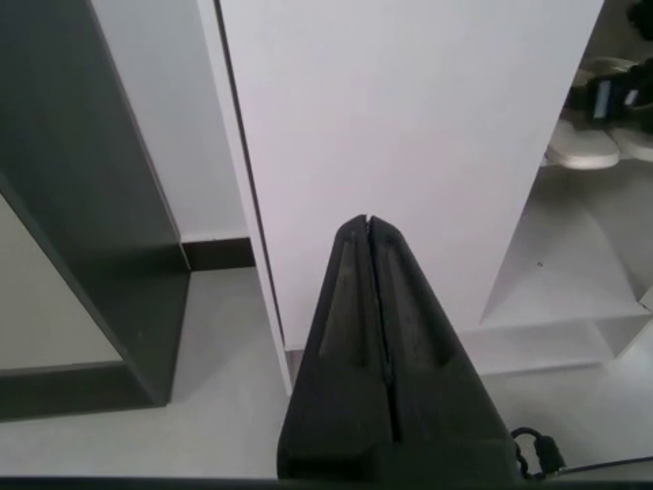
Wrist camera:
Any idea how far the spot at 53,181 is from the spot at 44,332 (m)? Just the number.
0.189
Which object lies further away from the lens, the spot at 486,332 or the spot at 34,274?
spot at 486,332
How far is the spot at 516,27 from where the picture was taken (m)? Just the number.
0.299
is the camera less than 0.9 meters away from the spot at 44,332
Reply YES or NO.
YES.
